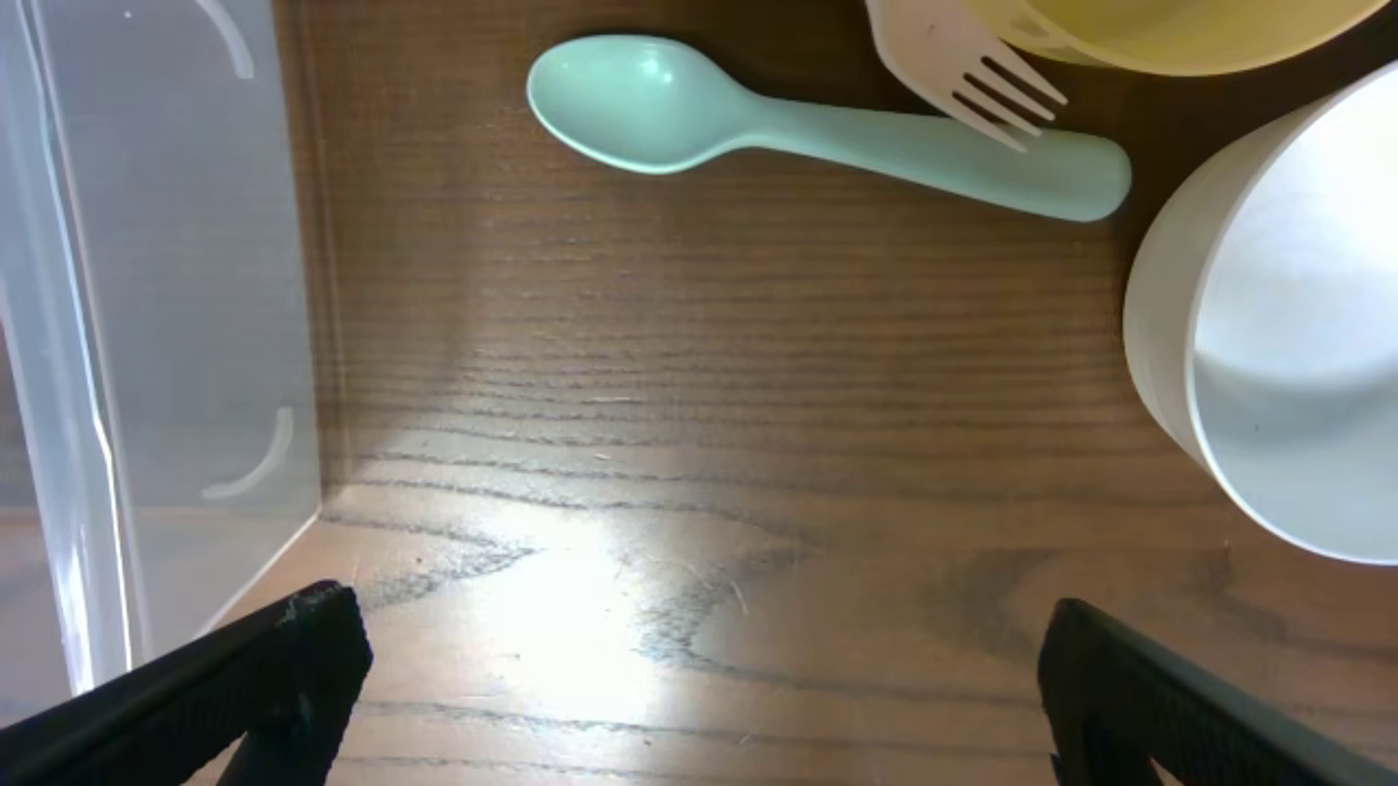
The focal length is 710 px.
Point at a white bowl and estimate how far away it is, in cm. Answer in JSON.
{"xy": [1259, 328], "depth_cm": 20.3}
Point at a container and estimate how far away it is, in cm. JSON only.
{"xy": [153, 276], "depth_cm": 19.7}
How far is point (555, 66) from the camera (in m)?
0.176
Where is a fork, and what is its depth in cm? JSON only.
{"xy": [940, 46], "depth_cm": 18.1}
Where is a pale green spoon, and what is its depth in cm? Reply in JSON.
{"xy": [638, 101], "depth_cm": 18.0}
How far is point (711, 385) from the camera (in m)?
0.208
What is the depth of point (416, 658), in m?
0.229
